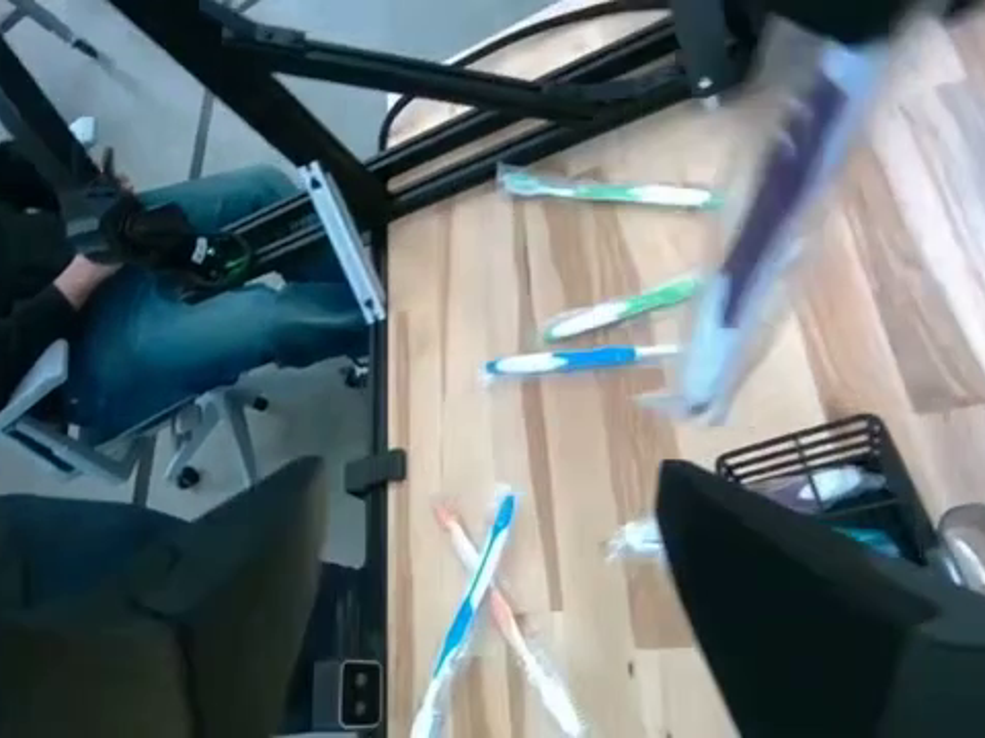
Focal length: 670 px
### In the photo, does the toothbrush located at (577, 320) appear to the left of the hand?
No.

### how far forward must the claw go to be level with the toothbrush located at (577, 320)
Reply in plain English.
Approximately 39.0 centimeters.

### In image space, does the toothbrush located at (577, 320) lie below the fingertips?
No.

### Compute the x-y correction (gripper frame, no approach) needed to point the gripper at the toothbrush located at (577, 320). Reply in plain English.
You'd move 10.1 centimeters to the right and 8.5 centimeters down.

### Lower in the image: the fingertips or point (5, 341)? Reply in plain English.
In the image, the fingertips appear lower than point (5, 341).

